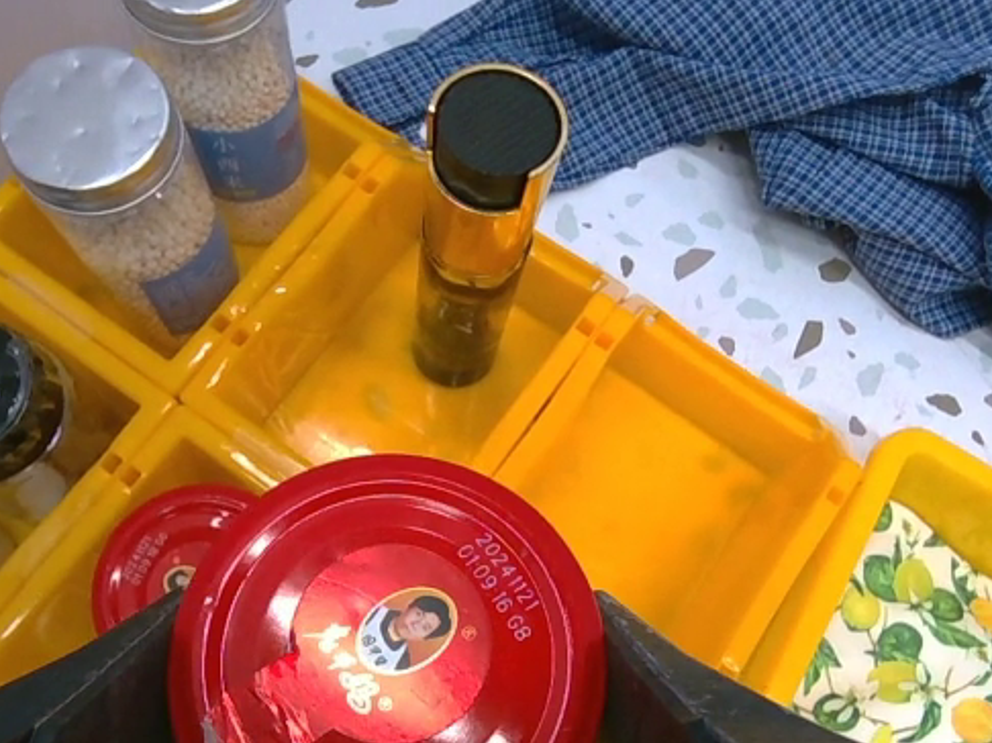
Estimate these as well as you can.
The upright gold-capped amber bottle at column 476, row 219 is roughly 41mm across.
The z-distance from the camera to the red-lidded round jar at column 386, row 668 is 112mm.
The distance from the camera to the upright gold-capped amber bottle at column 476, row 219 is 258mm.
